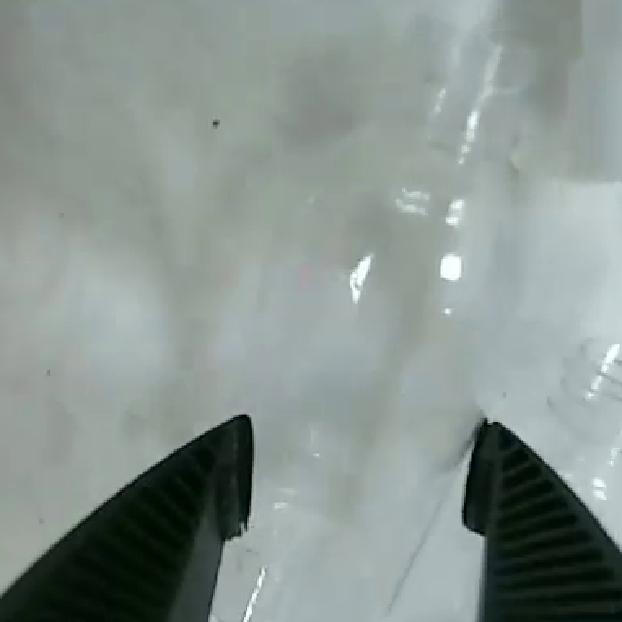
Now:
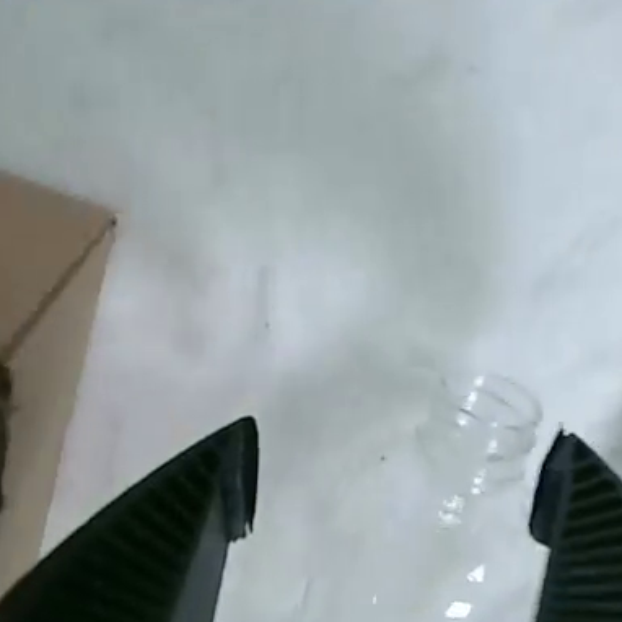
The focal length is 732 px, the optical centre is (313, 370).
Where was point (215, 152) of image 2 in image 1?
out of view
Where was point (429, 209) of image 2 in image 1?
out of view
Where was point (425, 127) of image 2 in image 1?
out of view
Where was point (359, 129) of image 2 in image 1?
out of view
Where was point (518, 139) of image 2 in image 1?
out of view
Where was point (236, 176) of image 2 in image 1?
out of view
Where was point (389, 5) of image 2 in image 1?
out of view
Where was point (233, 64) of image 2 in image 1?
out of view
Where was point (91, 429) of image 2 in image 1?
out of view
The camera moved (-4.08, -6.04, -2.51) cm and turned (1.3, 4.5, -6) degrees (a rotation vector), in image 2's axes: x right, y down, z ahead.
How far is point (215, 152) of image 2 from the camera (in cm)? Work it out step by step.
In image 1: out of view, so can't triangulate
Estimated depth ≈ 12.0 cm
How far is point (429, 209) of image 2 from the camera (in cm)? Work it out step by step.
In image 1: out of view, so can't triangulate
Estimated depth ≈ 12.2 cm
